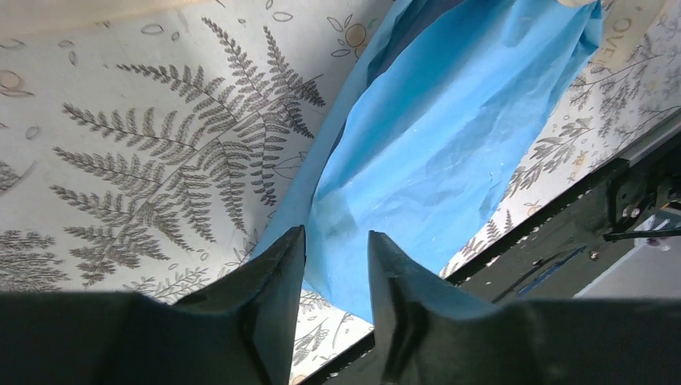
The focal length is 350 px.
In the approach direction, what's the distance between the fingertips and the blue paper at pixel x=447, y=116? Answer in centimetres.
5 centimetres
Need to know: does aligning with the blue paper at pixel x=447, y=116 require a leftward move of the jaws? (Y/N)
N
